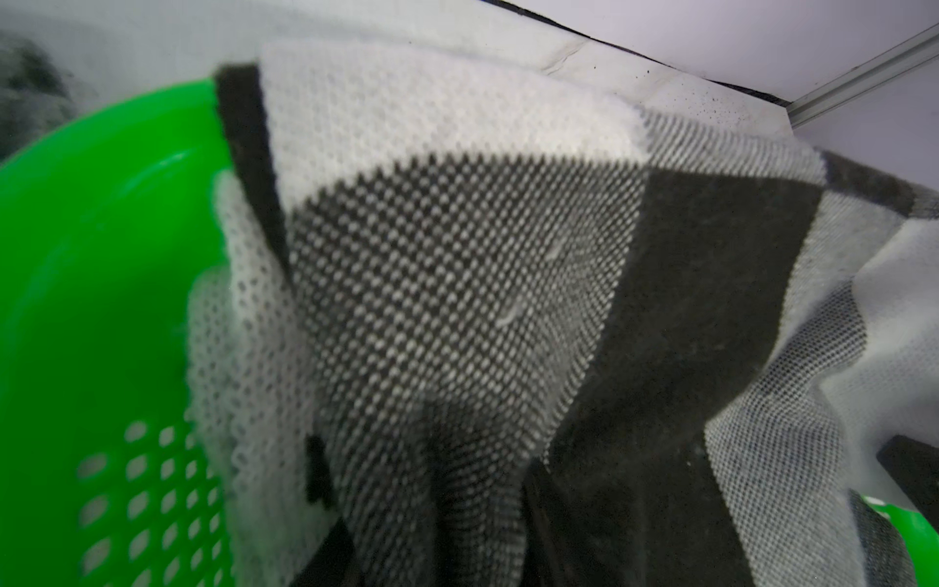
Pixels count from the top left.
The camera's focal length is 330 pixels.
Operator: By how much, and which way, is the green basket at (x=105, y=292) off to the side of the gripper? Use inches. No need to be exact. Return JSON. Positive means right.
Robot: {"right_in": -3}
